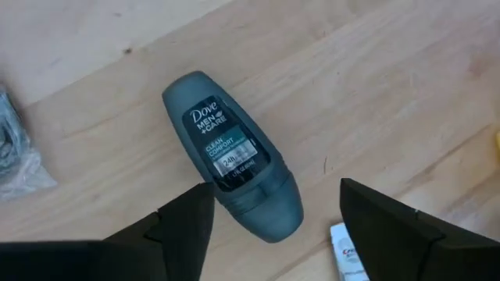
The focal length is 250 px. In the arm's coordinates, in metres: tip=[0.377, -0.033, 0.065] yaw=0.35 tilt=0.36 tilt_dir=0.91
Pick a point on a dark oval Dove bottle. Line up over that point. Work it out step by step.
Dark oval Dove bottle: at (237, 158)
Going straight down, the gripper lands at: (255, 170)
Error right in the image ≈ -0.009 m
Error up in the image ≈ 0.007 m
Image right, in the arm's axes = (cos(yaw), sin(yaw)) = (cos(0.35), sin(0.35)) = (0.939, 0.343)
Image up, in the arm's axes = (-sin(yaw), cos(yaw)) = (-0.343, 0.939)
Move = error right × image right + error up × image up = -0.009 × (0.939, 0.343) + 0.007 × (-0.343, 0.939) = (-0.011, 0.003) m
Goal = tip + move = (0.377, -0.033) + (-0.011, 0.003) = (0.366, -0.030) m
Length of the move = √((-0.011)² + 0.003²) = 0.011 m
Lined up to begin with (within 0.02 m)? 0.011 < 0.02, so yes
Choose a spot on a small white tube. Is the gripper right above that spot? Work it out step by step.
Small white tube: at (351, 269)
Going straight down, the gripper lands at: (255, 170)
Error right in the image ≈ 0.085 m
Error up in the image ≈ -0.093 m
Image right, in the arm's axes = (cos(yaw), sin(yaw)) = (cos(0.35), sin(0.35)) = (0.939, 0.343)
Image up, in the arm's axes = (-sin(yaw), cos(yaw)) = (-0.343, 0.939)
Move = error right × image right + error up × image up = 0.085 × (0.939, 0.343) + (-0.093) × (-0.343, 0.939) = (0.112, -0.058) m
Goal = tip + move = (0.377, -0.033) + (0.112, -0.058) = (0.489, -0.091) m
Length of the move = √(0.112² + (-0.058)²) = 0.126 m
Lined up (within 0.02 m)? 0.126 ≥ 0.02, so no
